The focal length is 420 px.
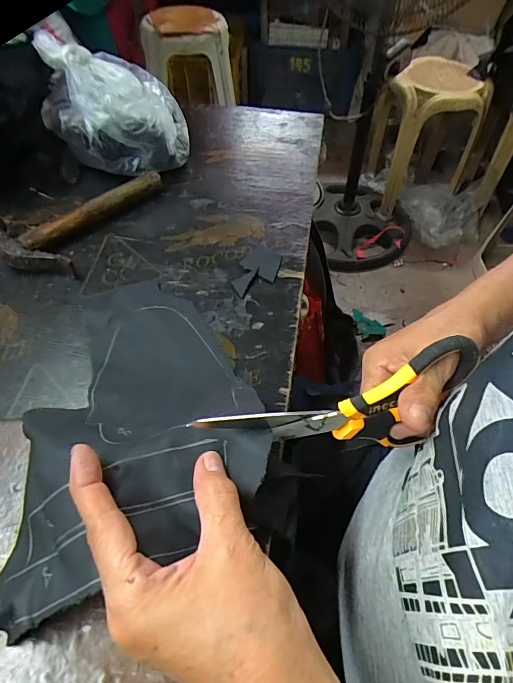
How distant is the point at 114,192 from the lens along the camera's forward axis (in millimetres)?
452

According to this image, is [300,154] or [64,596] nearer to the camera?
[64,596]

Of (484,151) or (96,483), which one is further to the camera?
(484,151)

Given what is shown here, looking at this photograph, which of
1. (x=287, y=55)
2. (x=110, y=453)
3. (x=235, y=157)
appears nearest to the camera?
(x=110, y=453)

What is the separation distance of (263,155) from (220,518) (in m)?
0.472

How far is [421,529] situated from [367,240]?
1384 millimetres

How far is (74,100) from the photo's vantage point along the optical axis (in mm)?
464

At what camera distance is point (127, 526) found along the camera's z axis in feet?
0.652

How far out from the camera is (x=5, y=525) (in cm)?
25.2

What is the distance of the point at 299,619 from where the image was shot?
178 mm

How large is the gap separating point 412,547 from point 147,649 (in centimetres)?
15.0

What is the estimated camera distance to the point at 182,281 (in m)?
0.404

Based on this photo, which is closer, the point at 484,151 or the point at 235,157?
the point at 235,157

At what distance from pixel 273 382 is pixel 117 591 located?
189 millimetres

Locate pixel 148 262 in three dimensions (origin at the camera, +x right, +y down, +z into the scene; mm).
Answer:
(-109, -79, 419)

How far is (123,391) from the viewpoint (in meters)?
0.307

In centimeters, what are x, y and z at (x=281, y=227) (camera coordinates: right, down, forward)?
(2.7, -12.3, 45.1)

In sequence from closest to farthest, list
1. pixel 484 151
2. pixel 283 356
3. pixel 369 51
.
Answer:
pixel 283 356 < pixel 484 151 < pixel 369 51

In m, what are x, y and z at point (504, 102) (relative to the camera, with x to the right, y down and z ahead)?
(0.762, -0.734, 1.277)

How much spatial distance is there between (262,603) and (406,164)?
5.002 ft

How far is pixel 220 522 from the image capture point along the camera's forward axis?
7.79 inches

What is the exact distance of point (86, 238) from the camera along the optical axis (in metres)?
0.436

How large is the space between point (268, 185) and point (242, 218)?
0.072 m
